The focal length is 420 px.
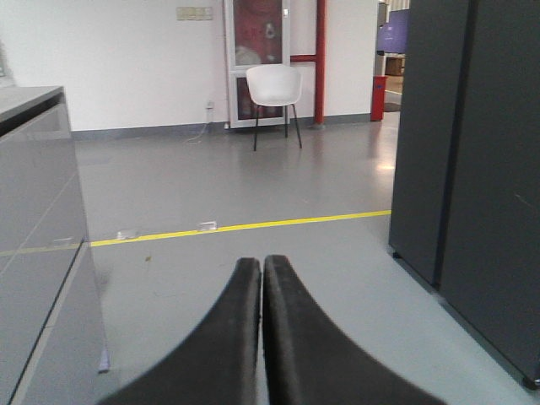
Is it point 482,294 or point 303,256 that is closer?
point 482,294

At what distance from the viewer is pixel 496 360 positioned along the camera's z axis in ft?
4.434

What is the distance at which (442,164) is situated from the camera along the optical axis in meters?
1.537

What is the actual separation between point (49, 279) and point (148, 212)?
1740 millimetres

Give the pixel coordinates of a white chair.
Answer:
(274, 89)

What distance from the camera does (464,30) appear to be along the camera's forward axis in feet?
4.464

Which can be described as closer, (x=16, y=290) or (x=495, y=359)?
(x=16, y=290)

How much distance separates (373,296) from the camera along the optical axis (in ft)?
5.581

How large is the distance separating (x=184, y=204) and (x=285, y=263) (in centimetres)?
260.6

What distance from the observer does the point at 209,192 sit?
2.877m

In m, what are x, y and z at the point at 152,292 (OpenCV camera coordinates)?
(-0.450, 0.449, 1.756)

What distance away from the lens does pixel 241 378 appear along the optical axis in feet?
0.225

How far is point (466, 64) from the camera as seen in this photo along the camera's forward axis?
1.373 meters

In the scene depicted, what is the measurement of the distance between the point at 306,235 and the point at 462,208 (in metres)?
0.910

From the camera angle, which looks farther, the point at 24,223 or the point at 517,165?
the point at 517,165

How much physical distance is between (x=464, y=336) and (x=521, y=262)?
1.311 feet

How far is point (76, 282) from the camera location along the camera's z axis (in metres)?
1.043

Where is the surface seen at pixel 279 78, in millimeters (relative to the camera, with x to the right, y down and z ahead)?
(187, -992, 3872)

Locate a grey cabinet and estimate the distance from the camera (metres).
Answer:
[38,219], 0.820 metres
